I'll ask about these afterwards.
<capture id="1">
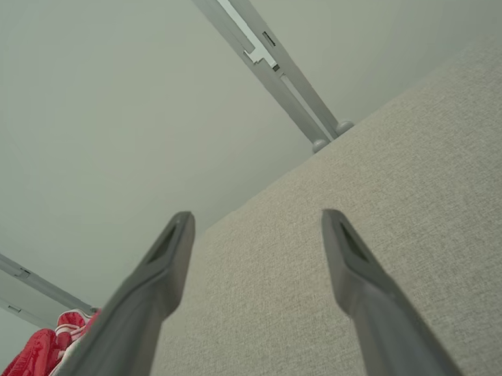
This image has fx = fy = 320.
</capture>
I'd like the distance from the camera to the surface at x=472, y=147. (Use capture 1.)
~10.1 inches
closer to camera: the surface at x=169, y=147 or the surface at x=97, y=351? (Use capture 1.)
The surface at x=97, y=351
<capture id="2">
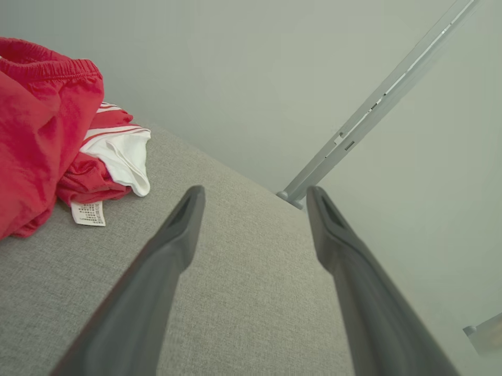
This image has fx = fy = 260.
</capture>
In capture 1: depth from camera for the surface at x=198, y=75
~27.2 inches
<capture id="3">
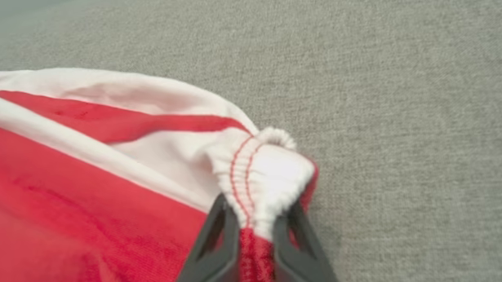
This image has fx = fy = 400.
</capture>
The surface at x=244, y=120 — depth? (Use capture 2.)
~28.2 inches
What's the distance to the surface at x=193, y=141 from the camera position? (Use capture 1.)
~30.4 inches
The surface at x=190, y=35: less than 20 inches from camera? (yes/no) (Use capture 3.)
Yes
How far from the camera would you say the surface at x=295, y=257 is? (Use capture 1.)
~12.1 inches
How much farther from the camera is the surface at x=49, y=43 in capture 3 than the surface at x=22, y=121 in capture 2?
4.3 inches
